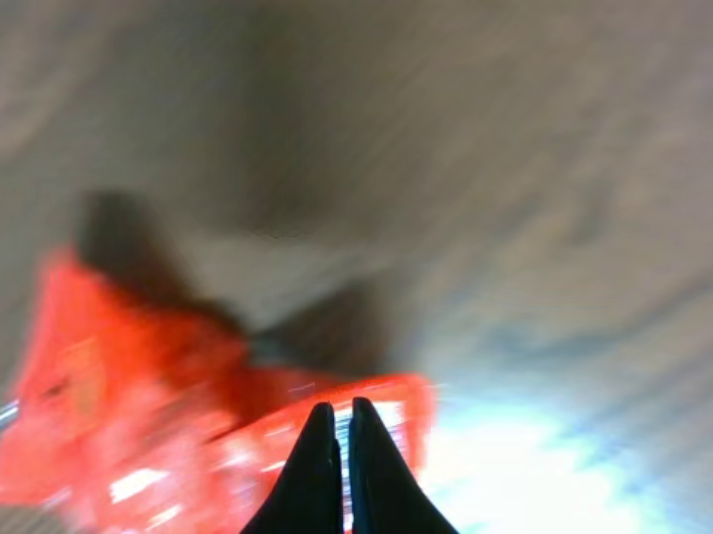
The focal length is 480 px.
(1) Can you tell how far pixel 526,239 is from the camera?
Solution: I'd estimate 7.2 inches.
(2) What depth would a depth sensor at the camera report for pixel 710,490?
Solution: Somewhere near 7.3 inches.
(3) Any idea how far pixel 309,356 is from the red packet at 144,423?
Solution: The distance is about 2.5 inches.
